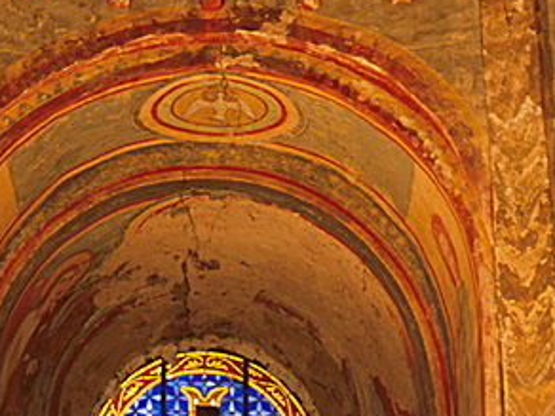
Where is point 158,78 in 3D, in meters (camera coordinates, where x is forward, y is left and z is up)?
(10.12, 0.82, 0.89)

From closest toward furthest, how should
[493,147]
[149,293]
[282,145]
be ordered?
[493,147], [282,145], [149,293]

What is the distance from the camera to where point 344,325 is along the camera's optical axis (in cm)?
1257

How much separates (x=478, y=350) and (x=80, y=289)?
4.20 m

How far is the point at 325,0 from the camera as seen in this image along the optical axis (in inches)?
395

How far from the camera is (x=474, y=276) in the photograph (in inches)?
368

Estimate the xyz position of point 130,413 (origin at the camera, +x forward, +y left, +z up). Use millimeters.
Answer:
(13571, 1375, -1918)

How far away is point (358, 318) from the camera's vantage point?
40.2 feet

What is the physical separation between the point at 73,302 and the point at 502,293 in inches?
178

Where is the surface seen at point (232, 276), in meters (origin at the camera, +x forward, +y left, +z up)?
(12.93, 0.39, -0.61)

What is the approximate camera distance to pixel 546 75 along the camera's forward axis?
373 inches

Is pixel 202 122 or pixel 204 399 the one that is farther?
pixel 204 399

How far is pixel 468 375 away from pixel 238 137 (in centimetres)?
269

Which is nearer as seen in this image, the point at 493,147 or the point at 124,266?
the point at 493,147

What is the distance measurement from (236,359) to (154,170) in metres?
3.23

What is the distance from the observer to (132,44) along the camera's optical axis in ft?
32.6

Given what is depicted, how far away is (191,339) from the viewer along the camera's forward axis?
45.6ft

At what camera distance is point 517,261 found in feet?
29.7

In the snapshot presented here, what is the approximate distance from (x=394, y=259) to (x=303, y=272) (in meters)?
1.48

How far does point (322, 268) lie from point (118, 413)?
8.96 ft

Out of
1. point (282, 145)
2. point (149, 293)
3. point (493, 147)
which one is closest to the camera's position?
point (493, 147)

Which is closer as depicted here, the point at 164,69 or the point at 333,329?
the point at 164,69

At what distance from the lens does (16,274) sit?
35.7 ft
